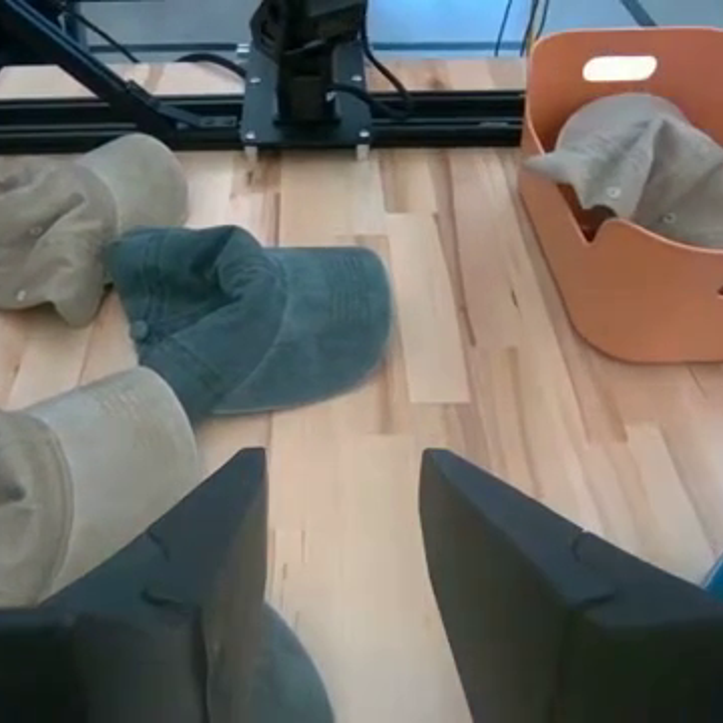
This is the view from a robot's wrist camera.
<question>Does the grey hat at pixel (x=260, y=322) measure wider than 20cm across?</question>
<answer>No.</answer>
